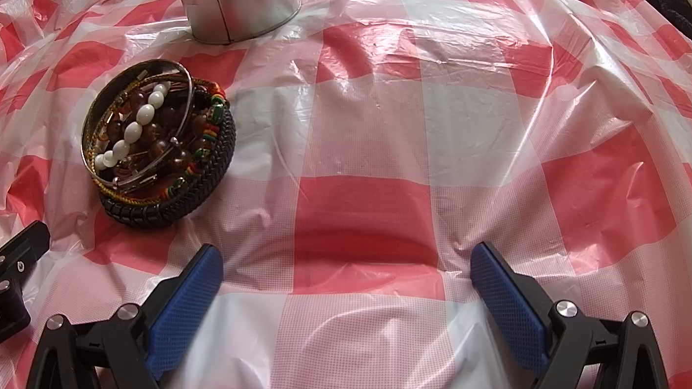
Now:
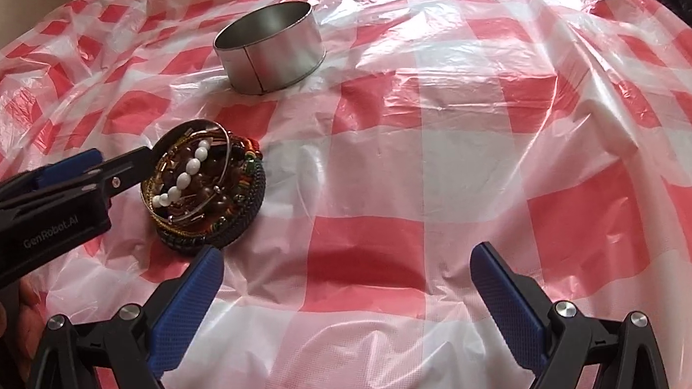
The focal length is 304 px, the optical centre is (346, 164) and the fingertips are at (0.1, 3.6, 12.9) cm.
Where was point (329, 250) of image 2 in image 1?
[320, 220]
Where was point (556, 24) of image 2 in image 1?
out of view
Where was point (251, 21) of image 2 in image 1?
out of view
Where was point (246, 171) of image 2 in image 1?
[213, 118]
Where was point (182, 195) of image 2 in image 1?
[131, 152]
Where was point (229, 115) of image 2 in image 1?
[190, 63]
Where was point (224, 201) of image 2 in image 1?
[183, 158]
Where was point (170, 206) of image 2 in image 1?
[117, 166]
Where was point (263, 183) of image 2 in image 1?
[233, 134]
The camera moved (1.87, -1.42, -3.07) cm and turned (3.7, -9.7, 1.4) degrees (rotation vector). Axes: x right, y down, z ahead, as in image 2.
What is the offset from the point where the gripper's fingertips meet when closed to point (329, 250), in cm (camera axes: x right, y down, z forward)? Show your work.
Match in image 1: (320, 220)
Lens distortion: small
Corrected for the turn = (320, 220) rotated by (-3.7, 9.7, -1.4) degrees = (373, 241)
Shift in x = 373 − 329 = 44 px
Pixels from centre = 373 − 346 = 27 px
Depth = (focal length × move right − pixels from centre × move ahead) / shift = (304 × 1.87 − 27 × (-3.07)) / 44 = (568.48 − (-82.89)) / 44 = 651.37 / 44 = 14.8 cm
Right of the camera = (x − centre x) × depth / focal length = (329 − 346) × 14.8 / 304 = -0.8 cm
Down from the camera = (y − centre y) × depth / focal length = (250 − 164) × 14.8 / 304 = 4.2 cm
From the fingertips = (right, down, depth) − fingertips = (-0.8, 4.2, 14.8) − (0.1, 3.6, 12.9) = (-0.9, 0.6, 1.9) cm
Between the fingers? no
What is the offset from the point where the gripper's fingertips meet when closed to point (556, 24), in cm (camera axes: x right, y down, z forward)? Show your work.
Match in image 1: out of view, so can't triangulate
Depth ≈ 20.2 cm
Right of the camera ≈ 18.7 cm
Down from the camera ≈ -12.5 cm
From the fingertips = (right, down, depth) − fingertips = (18.7, -12.5, 20.2) − (0.1, 3.6, 12.9) = (18.6, -16.1, 7.3) cm
Between the fingers? no
